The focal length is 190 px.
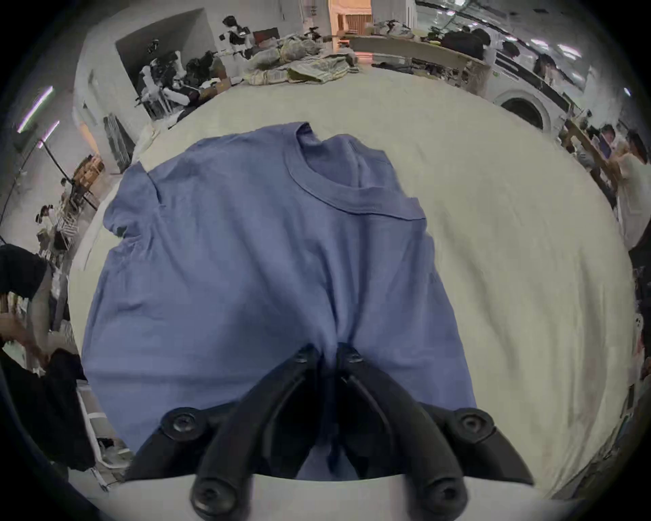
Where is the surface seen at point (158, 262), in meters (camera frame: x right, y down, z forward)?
(-0.160, 0.001, 0.139)

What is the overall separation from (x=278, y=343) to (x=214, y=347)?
5.0 centimetres

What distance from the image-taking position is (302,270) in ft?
0.407

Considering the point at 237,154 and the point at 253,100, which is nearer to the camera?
the point at 237,154

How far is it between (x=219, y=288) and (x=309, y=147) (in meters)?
0.148

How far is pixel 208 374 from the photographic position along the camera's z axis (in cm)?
10.9

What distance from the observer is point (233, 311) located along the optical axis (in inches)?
4.79

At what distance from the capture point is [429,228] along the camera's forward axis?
0.134 metres

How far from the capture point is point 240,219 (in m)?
0.139

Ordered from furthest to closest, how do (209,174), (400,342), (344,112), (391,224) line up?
(344,112)
(209,174)
(391,224)
(400,342)

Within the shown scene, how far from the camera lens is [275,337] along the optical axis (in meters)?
0.116

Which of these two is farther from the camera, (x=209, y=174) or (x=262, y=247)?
(x=209, y=174)

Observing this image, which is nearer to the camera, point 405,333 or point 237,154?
point 405,333

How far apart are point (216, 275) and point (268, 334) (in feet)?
0.196

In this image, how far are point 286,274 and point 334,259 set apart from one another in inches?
1.29

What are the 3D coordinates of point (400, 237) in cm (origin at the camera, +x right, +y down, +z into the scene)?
(5.1, -1.6, 12.6)

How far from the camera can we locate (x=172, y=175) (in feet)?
0.539

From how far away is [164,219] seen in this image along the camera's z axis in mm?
150

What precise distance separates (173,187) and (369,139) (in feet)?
0.746

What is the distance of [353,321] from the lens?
11.2 cm

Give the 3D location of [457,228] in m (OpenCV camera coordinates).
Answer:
(0.107, -0.026, 0.132)

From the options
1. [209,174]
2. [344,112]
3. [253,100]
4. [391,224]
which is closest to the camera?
[391,224]

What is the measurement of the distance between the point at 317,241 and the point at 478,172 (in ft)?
0.671
